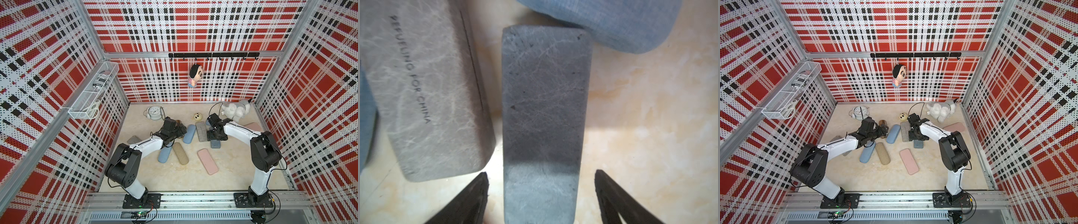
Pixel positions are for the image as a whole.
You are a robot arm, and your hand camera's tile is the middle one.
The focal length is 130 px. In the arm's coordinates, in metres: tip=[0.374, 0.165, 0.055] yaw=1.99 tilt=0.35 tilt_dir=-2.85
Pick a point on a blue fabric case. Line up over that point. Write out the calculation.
Blue fabric case: at (611, 19)
Spot straight below the gripper: (539, 174)
Gap right in the picture ~ 0.050 m
Gap up in the picture ~ 0.112 m
Picture right, in the arm's axes = (cos(yaw), sin(yaw)) = (cos(1.99), sin(1.99)) = (-0.407, 0.913)
Picture up, in the arm's axes = (-sin(yaw), cos(yaw)) = (-0.913, -0.407)
Move = gap right * picture right + gap up * picture up = 0.050 * (-0.407, 0.913) + 0.112 * (-0.913, -0.407) = (-0.123, 0.000) m
Goal = tip + move = (0.374, 0.165) + (-0.123, 0.000) = (0.251, 0.165) m
Distance to move = sqrt((-0.123)**2 + 0.000**2) = 0.123 m
Lined up already (within 0.02 m)? 0.123 >= 0.02, so no
